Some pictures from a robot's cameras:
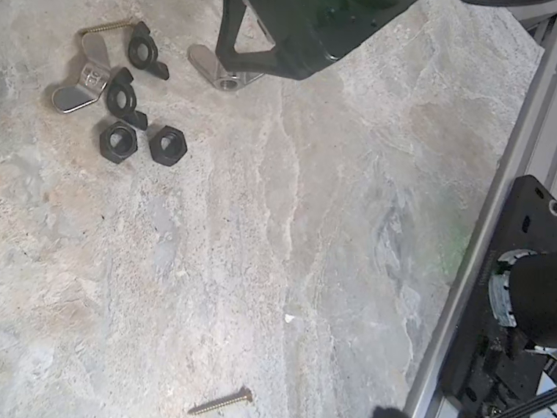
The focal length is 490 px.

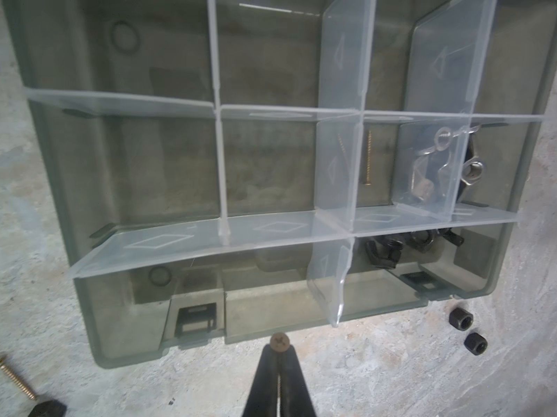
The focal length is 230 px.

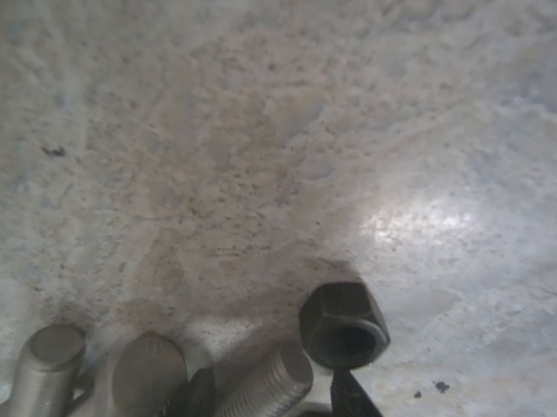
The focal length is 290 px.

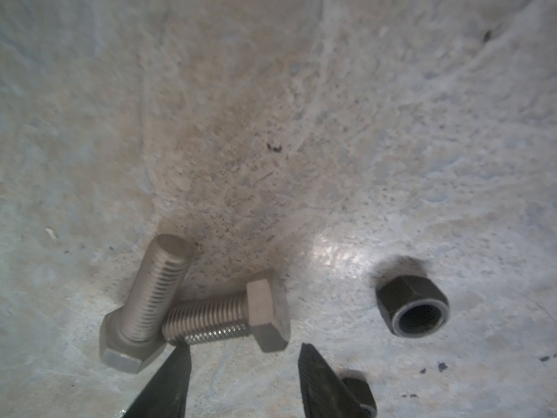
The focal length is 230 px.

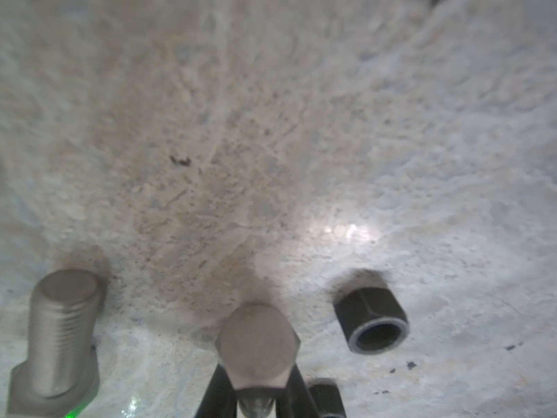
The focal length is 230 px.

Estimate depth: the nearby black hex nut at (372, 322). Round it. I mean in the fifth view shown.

It's 8 cm away.

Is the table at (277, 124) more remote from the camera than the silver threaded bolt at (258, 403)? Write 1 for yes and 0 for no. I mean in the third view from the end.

0

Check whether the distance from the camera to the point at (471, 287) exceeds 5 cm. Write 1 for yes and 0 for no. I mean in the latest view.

1

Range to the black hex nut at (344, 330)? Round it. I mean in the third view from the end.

I'd say 7 cm.

